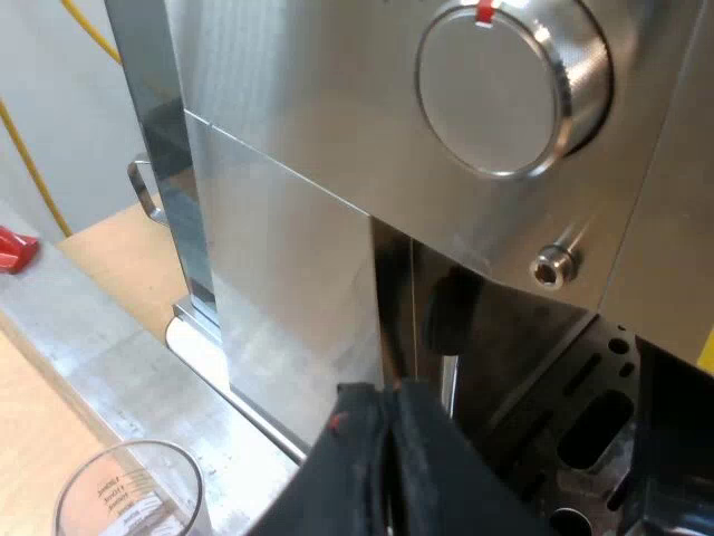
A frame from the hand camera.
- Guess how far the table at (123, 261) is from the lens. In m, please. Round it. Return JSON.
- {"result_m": 0.49}
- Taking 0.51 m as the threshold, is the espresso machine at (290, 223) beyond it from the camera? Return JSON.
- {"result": false}
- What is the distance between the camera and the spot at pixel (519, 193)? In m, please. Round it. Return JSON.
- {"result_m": 0.16}
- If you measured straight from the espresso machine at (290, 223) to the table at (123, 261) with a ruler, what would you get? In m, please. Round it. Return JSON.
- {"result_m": 0.29}
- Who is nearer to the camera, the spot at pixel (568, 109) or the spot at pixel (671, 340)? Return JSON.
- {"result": "spot at pixel (568, 109)"}
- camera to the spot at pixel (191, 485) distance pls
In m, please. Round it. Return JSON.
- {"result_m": 0.27}
